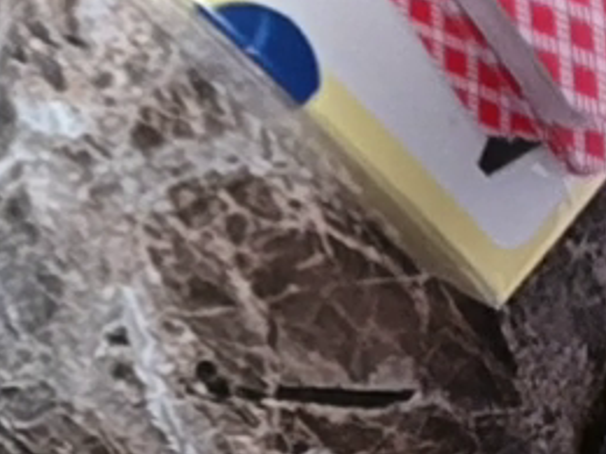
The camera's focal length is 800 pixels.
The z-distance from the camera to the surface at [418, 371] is four inches.
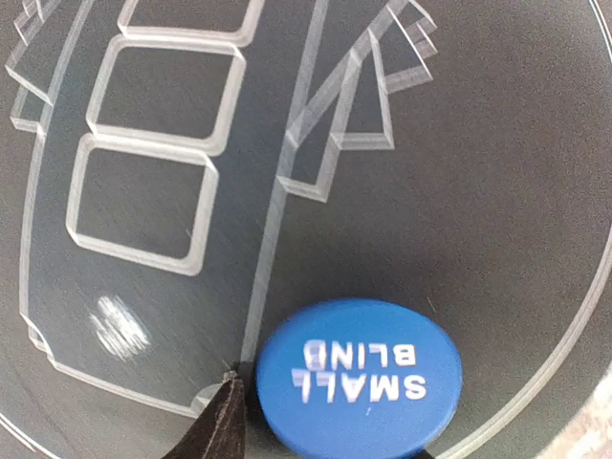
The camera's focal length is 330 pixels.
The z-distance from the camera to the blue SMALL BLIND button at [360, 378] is three inches.
